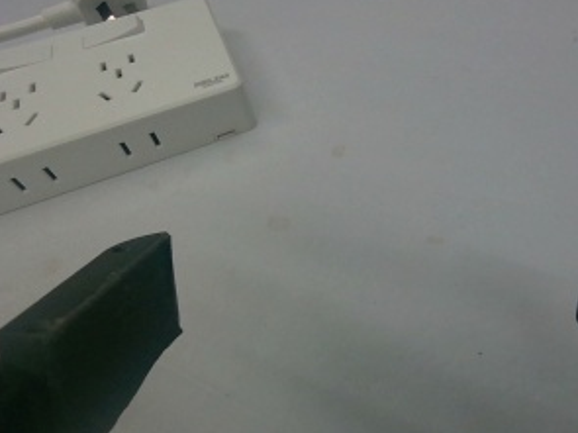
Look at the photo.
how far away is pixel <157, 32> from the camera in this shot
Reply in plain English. 21.4cm.
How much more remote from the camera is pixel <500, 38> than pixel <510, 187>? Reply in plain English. It's 5.4cm deeper.
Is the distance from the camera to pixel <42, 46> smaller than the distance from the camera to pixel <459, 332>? no
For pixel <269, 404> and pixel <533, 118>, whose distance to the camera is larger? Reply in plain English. My answer is pixel <533, 118>.
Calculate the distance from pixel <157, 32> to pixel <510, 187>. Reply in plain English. Looks like 17.7cm.
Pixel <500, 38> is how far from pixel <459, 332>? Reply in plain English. roughly 16.2cm
